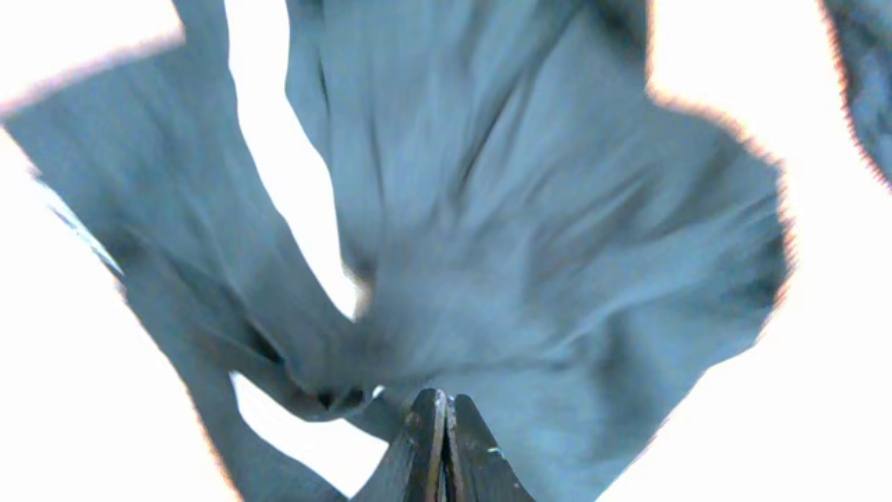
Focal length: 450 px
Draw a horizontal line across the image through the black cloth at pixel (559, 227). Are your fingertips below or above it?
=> below
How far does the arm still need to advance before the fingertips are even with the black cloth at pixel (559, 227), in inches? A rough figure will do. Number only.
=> 4
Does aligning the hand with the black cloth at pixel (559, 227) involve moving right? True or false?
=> true
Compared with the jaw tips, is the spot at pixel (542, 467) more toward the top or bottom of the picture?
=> bottom
